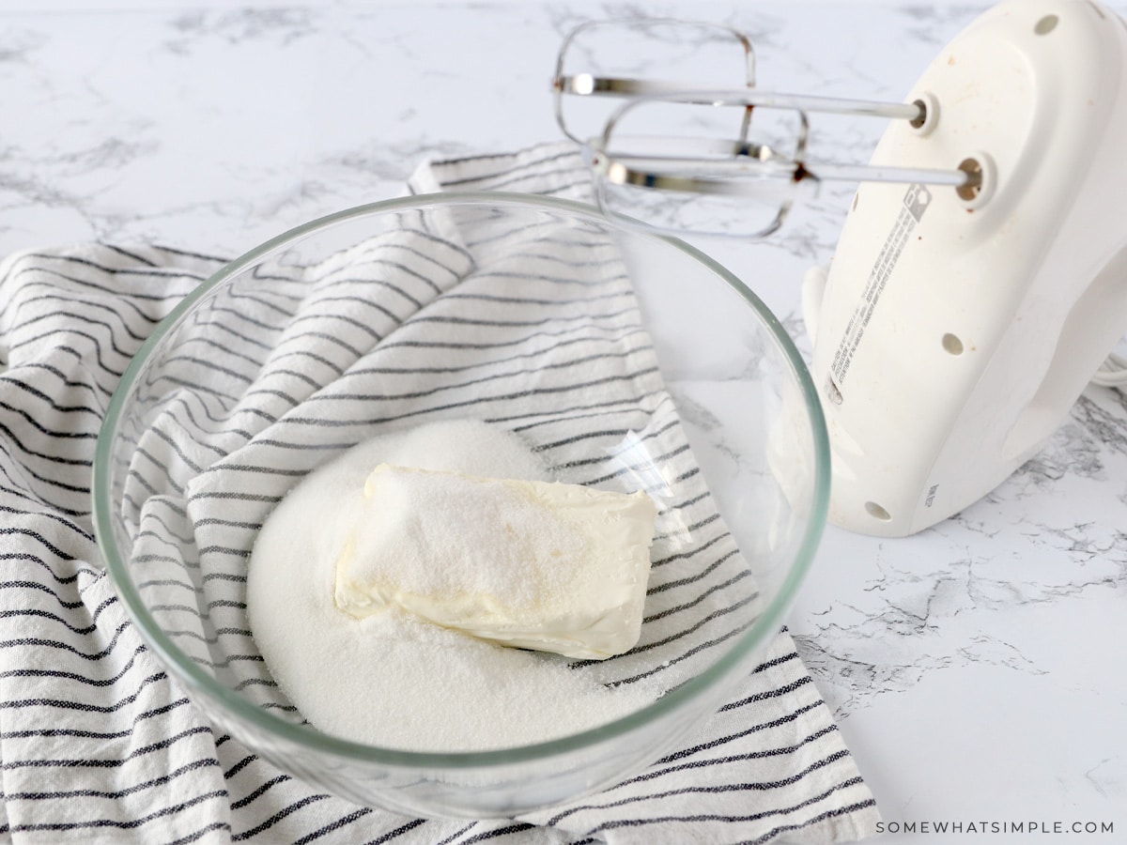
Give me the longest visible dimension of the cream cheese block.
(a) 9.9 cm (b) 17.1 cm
a
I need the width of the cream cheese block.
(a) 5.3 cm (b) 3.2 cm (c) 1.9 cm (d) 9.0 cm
a
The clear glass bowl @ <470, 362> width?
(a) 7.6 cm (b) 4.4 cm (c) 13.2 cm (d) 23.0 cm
d
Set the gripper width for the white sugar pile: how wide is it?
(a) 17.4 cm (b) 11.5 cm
b
